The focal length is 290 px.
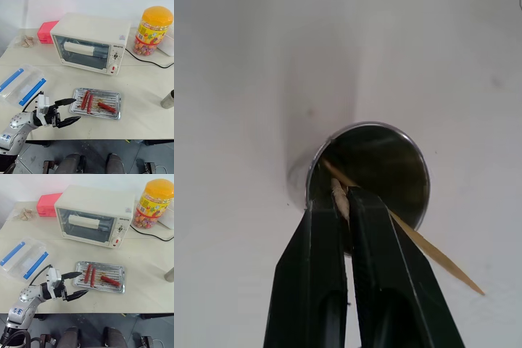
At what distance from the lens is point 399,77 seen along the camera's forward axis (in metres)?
0.250

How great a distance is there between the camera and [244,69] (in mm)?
198

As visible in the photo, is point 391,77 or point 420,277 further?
point 391,77

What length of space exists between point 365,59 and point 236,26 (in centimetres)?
10.2

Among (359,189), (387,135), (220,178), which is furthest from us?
(220,178)

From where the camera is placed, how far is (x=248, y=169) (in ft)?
0.654

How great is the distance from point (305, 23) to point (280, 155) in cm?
10.4

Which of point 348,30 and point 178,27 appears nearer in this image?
point 178,27

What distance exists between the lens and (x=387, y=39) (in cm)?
24.5

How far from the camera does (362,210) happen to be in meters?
0.076

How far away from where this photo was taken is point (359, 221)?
74 millimetres

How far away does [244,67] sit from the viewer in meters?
0.198

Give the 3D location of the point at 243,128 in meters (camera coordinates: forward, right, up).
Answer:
(0.198, -0.075, 0.032)

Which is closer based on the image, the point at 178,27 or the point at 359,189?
the point at 359,189

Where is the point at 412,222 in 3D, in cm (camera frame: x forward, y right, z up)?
(14.4, 3.2, -2.4)

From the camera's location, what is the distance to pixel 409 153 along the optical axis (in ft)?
0.480

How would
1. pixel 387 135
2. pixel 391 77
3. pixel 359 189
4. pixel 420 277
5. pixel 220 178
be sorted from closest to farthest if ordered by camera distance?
pixel 420 277 → pixel 359 189 → pixel 387 135 → pixel 220 178 → pixel 391 77

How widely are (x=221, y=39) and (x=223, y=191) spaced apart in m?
0.106

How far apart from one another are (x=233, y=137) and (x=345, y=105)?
0.090 m

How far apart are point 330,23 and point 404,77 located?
7.8 centimetres

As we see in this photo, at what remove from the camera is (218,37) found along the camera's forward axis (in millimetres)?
191

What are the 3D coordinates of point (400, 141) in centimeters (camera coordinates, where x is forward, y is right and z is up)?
(14.8, 2.6, 1.6)
